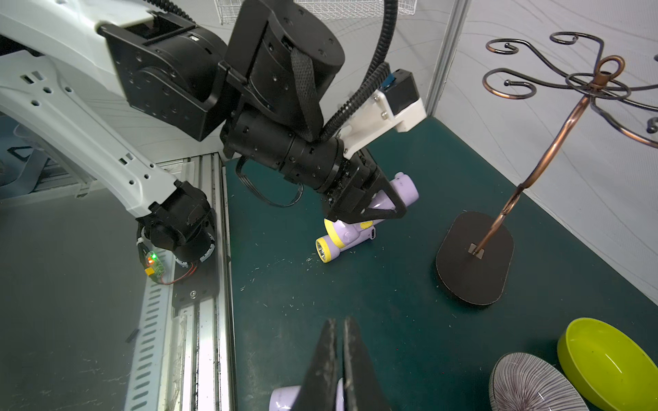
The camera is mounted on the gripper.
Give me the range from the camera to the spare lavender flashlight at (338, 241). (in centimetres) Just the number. 43.8
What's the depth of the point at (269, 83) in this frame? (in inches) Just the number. 6.5
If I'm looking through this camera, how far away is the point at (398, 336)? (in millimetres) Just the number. 377
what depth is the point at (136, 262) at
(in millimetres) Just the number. 441
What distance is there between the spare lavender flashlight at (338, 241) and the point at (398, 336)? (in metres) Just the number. 0.178
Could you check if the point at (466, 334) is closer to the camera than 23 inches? yes
